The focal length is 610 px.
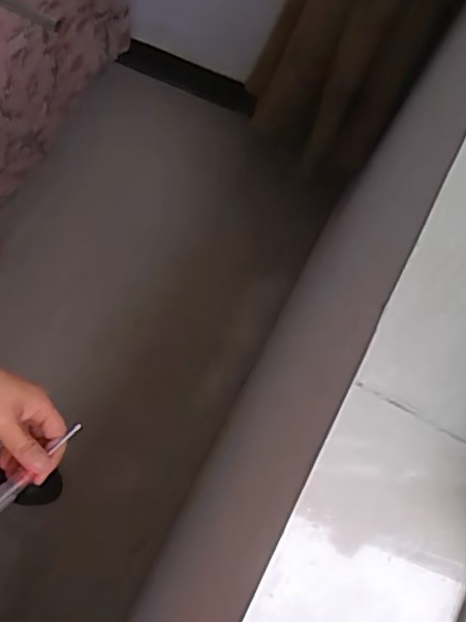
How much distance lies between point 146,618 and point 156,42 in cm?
141.2

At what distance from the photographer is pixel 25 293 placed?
172.0cm

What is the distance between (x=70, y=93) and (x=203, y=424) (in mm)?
912

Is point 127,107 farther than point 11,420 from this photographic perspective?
Yes

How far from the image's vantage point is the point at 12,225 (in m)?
1.741

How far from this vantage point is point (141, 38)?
1553 mm

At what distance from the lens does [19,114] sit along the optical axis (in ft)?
3.948

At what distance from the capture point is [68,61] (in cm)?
139.9

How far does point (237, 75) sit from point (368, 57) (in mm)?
451

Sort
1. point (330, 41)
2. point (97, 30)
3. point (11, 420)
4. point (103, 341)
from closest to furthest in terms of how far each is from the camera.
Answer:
1. point (11, 420)
2. point (330, 41)
3. point (97, 30)
4. point (103, 341)

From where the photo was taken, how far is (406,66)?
113.0cm

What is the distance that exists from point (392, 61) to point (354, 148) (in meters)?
0.242

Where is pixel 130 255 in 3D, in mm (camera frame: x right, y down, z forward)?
(-298, -161, 1731)

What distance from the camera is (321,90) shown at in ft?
4.284

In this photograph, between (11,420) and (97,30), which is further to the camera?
(97,30)

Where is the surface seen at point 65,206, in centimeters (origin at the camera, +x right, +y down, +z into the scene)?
(-49.4, -31.0, 174.3)

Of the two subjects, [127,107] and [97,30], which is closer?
[97,30]

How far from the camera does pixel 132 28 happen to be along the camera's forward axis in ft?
5.048

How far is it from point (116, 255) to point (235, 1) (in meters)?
0.735

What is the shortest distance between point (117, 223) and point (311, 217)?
558mm

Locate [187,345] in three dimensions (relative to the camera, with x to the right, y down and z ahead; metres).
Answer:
(-0.132, 0.095, 1.704)

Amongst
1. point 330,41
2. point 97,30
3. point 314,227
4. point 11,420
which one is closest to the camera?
point 11,420

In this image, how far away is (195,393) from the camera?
5.477 feet
